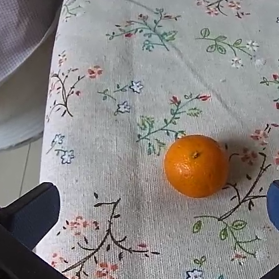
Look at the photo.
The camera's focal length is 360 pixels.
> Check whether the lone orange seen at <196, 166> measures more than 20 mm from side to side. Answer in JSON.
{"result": true}
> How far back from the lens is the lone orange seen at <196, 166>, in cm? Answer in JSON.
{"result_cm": 17.5}
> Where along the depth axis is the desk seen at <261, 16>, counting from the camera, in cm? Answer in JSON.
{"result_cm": 27.6}
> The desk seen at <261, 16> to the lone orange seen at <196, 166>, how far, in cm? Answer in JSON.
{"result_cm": 15.4}
